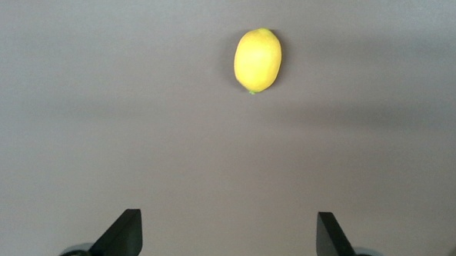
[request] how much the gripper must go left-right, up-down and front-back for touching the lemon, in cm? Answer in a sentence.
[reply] Head 2.3 centimeters to the right, 12.1 centimeters up and 22.5 centimeters forward.
